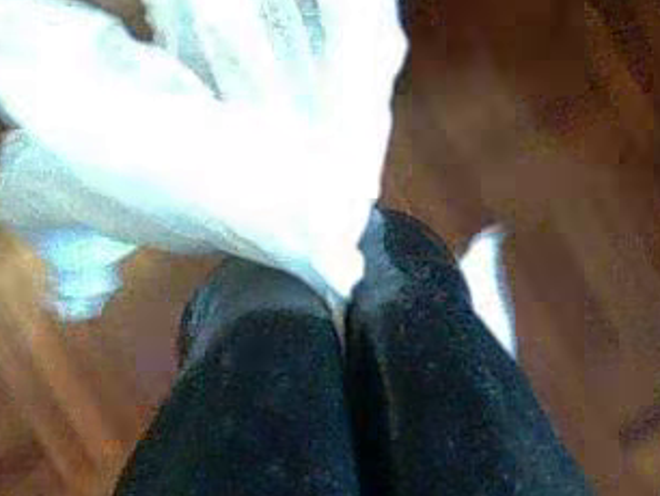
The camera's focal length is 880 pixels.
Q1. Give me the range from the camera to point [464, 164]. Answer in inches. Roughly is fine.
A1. 26 inches

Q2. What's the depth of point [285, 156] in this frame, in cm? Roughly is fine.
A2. 9 centimetres

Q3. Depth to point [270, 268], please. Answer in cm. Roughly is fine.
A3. 8 centimetres

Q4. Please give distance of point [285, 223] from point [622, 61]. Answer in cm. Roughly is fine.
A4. 65 centimetres

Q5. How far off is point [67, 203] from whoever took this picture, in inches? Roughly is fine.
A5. 4 inches

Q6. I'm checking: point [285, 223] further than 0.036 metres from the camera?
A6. Yes

